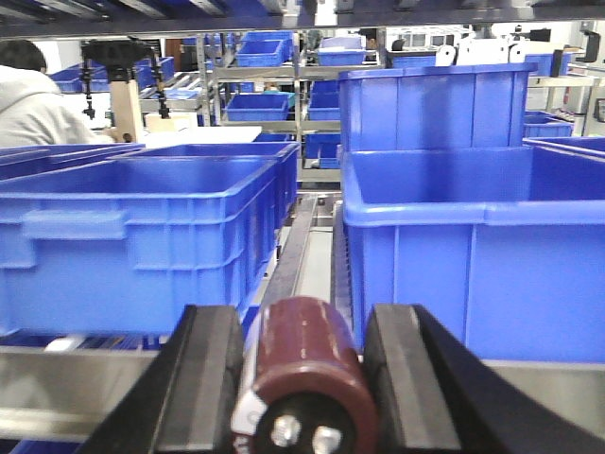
Give the pixel coordinates of a shelf. Format: JSON

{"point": [85, 379]}

